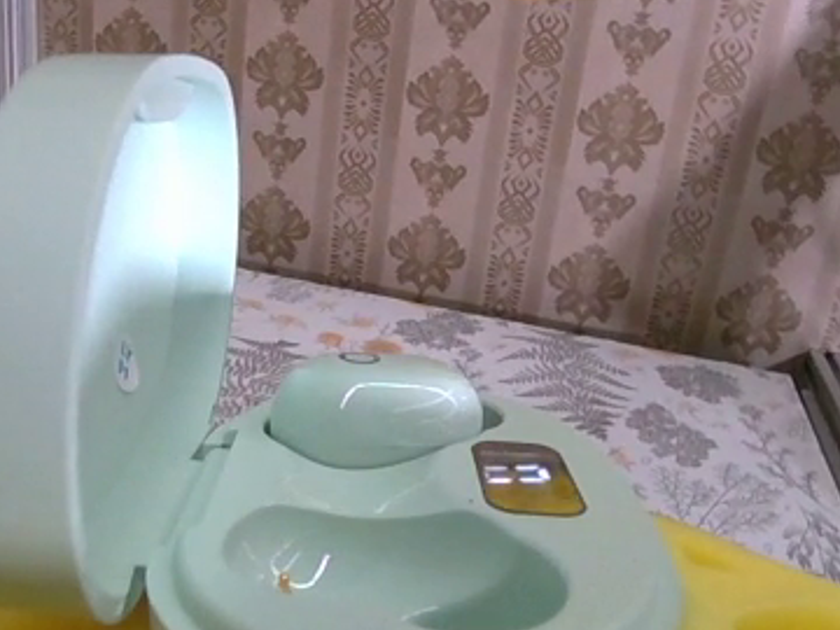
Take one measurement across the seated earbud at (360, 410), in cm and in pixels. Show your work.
Actual size ≈ 2.0 cm
Opposite edges: (271, 410), (481, 410)
Size in the image = 481 - 271 = 210 px
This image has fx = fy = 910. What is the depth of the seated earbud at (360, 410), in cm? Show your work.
Depth = focal length * actual size / size in the image = 910 * 2.0 / 210 = 8.7 cm
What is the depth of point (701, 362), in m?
0.704
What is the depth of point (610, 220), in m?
0.752
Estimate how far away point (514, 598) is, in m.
0.066
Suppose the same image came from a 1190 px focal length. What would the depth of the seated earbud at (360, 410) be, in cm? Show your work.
Depth = focal length * actual size / size in the image = 1190 * 2.0 / 210 = 11.3 cm
